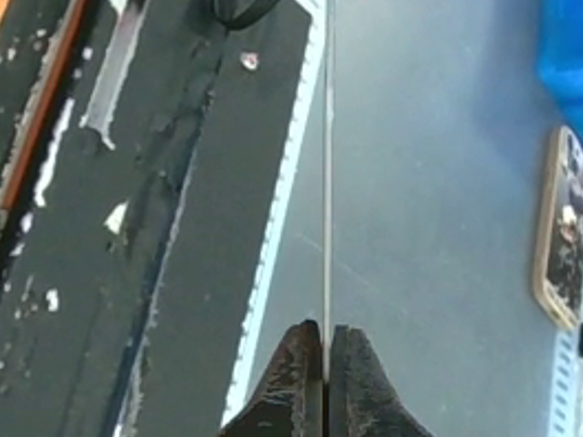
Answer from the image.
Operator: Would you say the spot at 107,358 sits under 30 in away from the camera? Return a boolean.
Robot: true
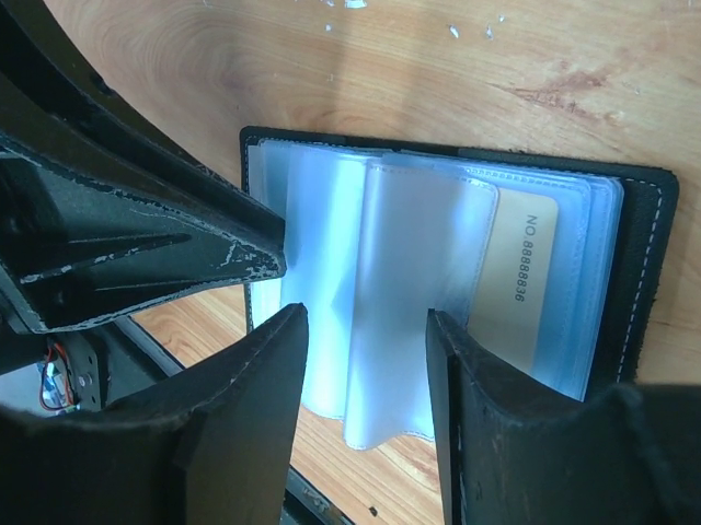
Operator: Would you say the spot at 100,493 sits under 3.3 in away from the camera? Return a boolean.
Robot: true
